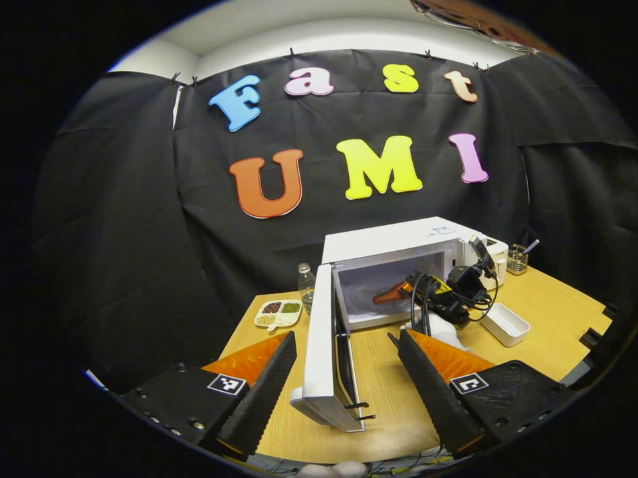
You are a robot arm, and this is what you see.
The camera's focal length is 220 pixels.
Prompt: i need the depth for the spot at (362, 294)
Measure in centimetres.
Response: It's roughly 61.1 centimetres from the lens.

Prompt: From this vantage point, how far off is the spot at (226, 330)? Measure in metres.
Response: 0.860 metres from the camera.

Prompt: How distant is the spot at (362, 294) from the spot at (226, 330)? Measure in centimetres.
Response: 69.7 centimetres or so.

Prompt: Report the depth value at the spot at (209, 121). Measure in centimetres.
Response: 73.6 centimetres.

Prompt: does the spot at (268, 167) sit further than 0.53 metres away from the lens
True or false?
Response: true

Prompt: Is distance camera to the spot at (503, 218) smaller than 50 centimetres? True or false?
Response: false

